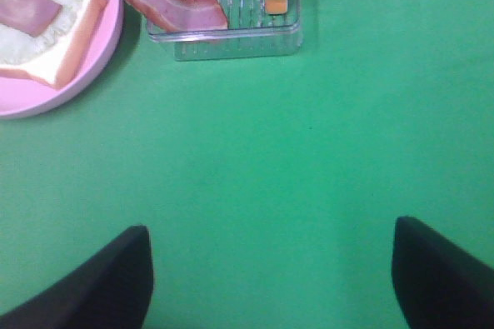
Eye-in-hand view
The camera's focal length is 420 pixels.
To reach the horizontal middle of the picture, the bread slice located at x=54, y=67 must slide right.
The correct sideways move for the gripper to line up with the plate located at x=25, y=98 is to the left.
